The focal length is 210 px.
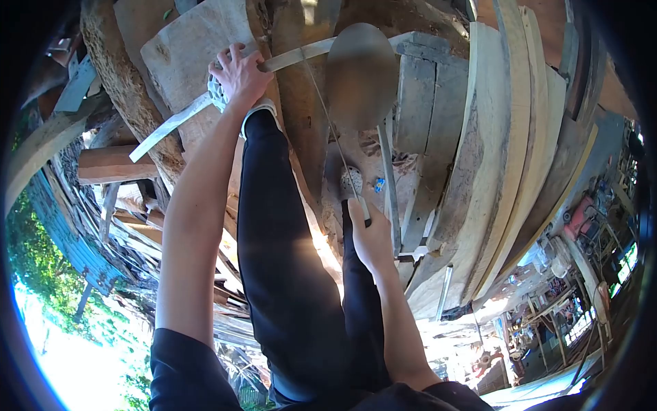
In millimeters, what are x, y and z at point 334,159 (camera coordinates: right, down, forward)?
(32, -232, 1038)

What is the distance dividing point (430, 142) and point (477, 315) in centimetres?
495.0

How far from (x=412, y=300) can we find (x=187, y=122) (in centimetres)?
82.3

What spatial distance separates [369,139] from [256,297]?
36.28 inches

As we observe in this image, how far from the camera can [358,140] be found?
992 millimetres

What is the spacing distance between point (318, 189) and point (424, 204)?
50.9cm

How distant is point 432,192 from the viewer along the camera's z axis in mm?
420

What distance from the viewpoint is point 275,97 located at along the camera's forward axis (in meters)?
0.49

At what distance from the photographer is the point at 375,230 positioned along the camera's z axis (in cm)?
35.5

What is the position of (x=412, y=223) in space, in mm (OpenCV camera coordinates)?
(202, 42, 478)

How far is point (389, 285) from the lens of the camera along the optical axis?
339 millimetres

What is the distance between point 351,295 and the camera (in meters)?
0.64

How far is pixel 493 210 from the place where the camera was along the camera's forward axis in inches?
12.69

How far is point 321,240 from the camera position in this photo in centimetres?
91.9

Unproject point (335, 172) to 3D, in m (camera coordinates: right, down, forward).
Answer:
(0.035, -0.168, 1.064)

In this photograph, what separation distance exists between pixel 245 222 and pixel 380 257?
0.745ft

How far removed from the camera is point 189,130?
477 mm

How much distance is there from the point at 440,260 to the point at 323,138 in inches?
21.26
